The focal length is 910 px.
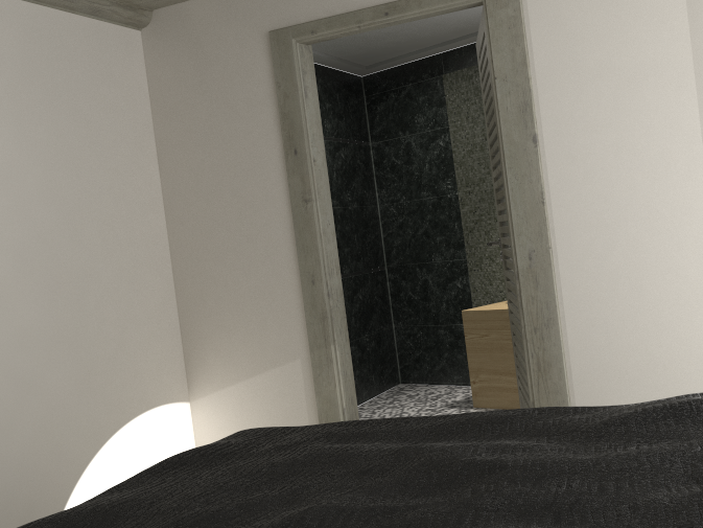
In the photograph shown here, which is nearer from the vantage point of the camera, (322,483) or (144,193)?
(322,483)

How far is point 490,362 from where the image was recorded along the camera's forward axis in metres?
6.61

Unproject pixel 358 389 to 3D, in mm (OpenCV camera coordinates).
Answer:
(68, 1026, 7673)

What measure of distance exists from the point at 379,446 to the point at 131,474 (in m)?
3.03

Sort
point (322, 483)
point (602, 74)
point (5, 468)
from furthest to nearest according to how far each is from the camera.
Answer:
point (5, 468) → point (602, 74) → point (322, 483)

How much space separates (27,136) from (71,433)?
1447mm

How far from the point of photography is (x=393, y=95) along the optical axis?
318 inches

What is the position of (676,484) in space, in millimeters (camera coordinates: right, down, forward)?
(637, 442, 1740)

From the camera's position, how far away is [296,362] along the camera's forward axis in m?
5.22

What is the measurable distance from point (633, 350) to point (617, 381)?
0.54 feet

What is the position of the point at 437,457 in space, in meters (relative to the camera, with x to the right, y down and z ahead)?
(0.20, 0.46, 2.20)

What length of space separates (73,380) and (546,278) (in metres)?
2.38

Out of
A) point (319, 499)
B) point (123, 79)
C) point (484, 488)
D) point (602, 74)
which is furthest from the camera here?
point (123, 79)

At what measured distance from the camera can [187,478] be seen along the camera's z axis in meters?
2.52

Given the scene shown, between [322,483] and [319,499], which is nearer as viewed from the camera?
[319,499]

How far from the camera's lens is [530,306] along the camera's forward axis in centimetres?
435

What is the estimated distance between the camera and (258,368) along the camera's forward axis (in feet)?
17.6

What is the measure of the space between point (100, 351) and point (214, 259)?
0.79 metres

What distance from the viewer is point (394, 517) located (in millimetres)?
1844

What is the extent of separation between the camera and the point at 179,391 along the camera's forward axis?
5.62 meters

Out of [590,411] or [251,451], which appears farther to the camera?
[251,451]

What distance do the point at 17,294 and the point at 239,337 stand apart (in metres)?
1.22

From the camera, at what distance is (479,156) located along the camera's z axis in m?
7.33
